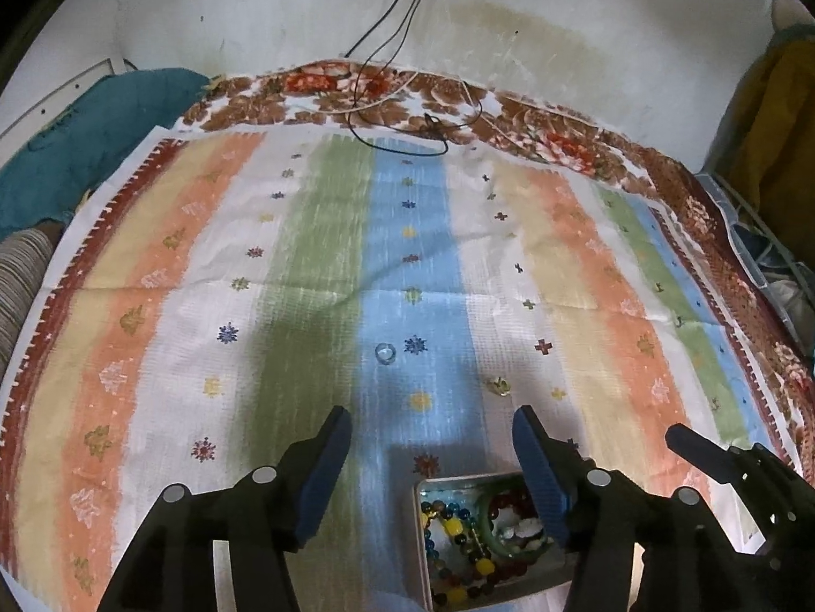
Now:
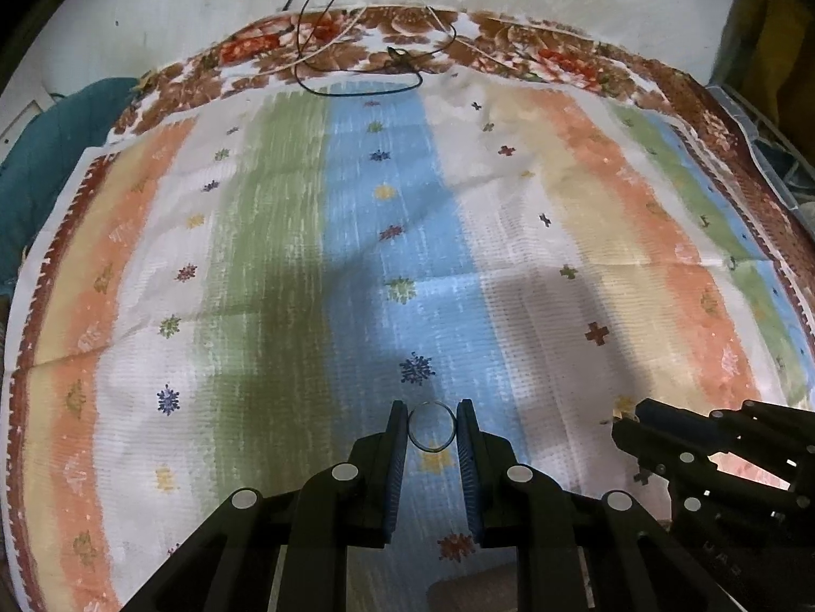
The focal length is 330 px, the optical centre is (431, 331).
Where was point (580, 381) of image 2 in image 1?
[525, 372]
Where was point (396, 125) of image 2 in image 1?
[423, 183]
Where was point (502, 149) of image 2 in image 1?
[498, 215]
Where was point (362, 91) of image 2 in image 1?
[400, 149]
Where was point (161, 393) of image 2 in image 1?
[223, 328]
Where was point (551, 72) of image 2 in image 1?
[553, 154]
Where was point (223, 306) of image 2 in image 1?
[285, 280]
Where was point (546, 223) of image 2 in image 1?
[519, 270]
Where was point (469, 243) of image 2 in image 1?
[462, 274]
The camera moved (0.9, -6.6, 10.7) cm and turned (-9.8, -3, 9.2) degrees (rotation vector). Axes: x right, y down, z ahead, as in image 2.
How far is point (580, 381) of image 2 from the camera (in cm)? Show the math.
In image 1: (525, 372)
Lens distortion: too large to triangulate
Estimated depth ≈ 21.8 cm
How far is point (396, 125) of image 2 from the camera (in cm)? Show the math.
In image 1: (423, 183)
Lens distortion: too large to triangulate
Estimated depth ≈ 33.5 cm
